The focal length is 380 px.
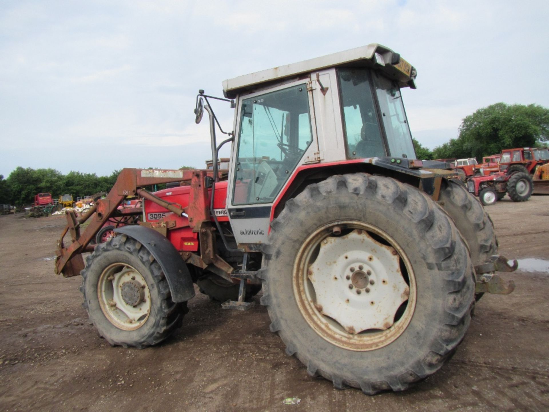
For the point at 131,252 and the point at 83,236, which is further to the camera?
the point at 83,236

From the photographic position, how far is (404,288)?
2.64m

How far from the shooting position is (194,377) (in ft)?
10.5

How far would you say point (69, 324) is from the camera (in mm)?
4828

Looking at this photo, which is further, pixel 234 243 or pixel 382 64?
pixel 234 243

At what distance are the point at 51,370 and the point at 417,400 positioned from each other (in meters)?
3.20

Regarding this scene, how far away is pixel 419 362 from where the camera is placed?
2.38 meters

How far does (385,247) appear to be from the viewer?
8.86 ft

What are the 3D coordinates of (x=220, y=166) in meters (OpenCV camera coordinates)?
(-0.62, -0.45, 4.36)

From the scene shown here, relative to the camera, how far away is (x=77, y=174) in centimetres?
5850

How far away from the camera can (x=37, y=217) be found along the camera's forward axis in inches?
1353

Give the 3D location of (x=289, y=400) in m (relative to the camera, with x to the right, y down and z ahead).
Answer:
(0.11, 1.39, 2.73)

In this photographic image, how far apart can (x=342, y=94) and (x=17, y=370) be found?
3.93m

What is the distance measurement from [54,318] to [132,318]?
5.98ft

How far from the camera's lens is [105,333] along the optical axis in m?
3.98

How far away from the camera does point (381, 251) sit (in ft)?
8.97

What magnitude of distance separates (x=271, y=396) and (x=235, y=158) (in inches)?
83.8

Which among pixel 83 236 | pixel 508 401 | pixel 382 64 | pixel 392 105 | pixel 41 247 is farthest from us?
pixel 41 247

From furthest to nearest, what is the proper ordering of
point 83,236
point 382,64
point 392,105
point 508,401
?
point 83,236 > point 392,105 > point 382,64 > point 508,401

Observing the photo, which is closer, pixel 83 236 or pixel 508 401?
pixel 508 401

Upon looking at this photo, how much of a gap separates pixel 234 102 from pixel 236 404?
267 cm

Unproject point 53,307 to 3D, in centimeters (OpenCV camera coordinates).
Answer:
(-326, 150, 561)

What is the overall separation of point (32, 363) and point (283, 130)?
10.9 ft
